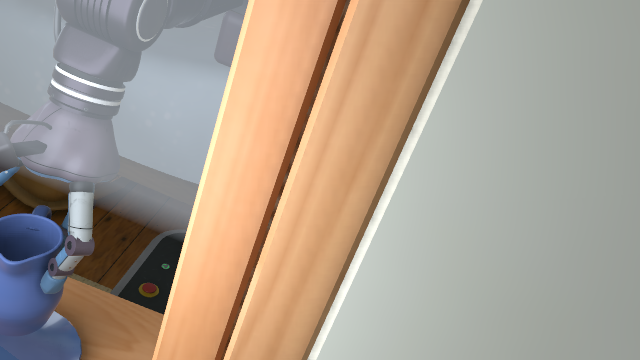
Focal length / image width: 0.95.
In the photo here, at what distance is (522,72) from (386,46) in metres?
0.054

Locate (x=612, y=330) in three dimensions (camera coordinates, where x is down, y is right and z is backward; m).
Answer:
(0.056, 0.110, -0.228)

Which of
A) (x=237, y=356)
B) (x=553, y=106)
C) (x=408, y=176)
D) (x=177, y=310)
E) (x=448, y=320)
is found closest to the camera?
(x=553, y=106)

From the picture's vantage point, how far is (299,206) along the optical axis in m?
0.264

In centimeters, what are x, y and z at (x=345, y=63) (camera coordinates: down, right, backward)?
(-4.4, 1.0, -23.1)

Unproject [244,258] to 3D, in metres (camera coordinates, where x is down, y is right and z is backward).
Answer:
(0.040, -0.038, -0.307)

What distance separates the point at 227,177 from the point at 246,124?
30 mm

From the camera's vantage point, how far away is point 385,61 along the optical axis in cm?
22.8

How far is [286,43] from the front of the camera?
0.830ft

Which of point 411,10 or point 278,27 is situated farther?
point 278,27

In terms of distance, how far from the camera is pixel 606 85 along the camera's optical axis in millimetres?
188

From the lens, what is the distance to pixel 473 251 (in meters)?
0.223

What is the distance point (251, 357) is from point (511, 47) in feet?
0.664

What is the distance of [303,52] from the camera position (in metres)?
0.253

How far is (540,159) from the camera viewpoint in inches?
7.98

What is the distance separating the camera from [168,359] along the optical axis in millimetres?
350

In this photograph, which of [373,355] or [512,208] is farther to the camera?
[373,355]

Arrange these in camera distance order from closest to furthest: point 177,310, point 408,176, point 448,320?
1. point 408,176
2. point 448,320
3. point 177,310

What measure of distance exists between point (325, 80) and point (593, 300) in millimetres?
130

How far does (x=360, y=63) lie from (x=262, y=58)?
4.9 centimetres

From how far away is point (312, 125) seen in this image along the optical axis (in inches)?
9.69
